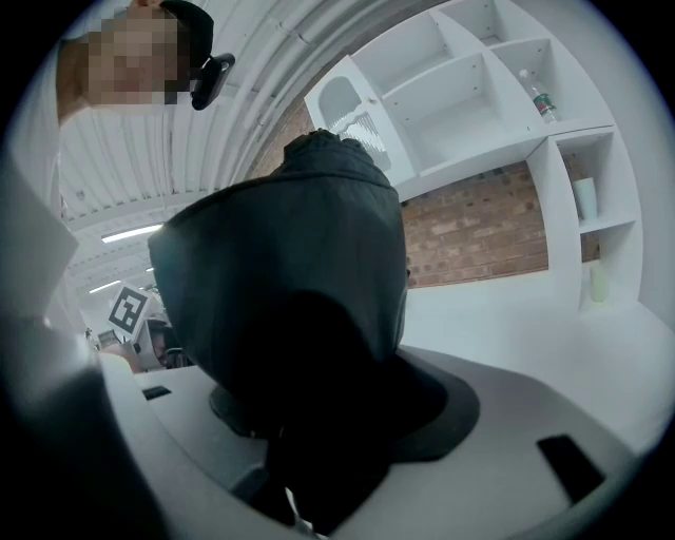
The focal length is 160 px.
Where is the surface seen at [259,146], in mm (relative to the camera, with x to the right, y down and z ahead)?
(-899, -1352, 1404)

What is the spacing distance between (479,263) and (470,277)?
0.257ft

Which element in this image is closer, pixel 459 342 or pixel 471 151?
pixel 471 151

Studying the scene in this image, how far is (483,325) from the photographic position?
0.392m

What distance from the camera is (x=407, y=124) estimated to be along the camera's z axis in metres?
0.530

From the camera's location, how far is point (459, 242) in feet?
2.033

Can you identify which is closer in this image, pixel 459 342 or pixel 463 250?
pixel 459 342

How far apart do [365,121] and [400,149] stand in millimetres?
189

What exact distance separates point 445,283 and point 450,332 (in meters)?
0.333

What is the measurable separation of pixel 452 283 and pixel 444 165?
1.779ft

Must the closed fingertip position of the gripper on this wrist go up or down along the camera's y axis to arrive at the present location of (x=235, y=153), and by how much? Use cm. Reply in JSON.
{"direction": "up", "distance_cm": 128.5}

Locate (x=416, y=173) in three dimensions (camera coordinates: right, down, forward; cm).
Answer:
(21.6, -27.4, 40.0)

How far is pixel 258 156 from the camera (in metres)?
1.468

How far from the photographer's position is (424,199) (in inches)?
26.24

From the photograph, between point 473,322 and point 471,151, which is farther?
point 473,322

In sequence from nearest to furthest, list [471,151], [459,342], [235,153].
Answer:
[471,151] → [459,342] → [235,153]

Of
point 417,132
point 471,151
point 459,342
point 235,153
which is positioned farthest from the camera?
point 235,153

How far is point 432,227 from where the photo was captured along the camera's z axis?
2.223 feet

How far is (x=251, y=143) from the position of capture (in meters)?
1.276

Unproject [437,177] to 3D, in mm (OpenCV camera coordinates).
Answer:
(312, -296, 437)

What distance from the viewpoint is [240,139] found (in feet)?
3.892

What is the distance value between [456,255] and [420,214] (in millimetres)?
255

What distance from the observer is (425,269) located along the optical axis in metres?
0.750

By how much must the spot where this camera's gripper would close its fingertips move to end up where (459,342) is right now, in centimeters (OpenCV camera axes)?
(35.3, 16.4, 27.8)

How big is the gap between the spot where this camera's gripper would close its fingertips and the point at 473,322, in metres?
0.568

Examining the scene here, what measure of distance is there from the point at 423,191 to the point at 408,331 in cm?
56.2
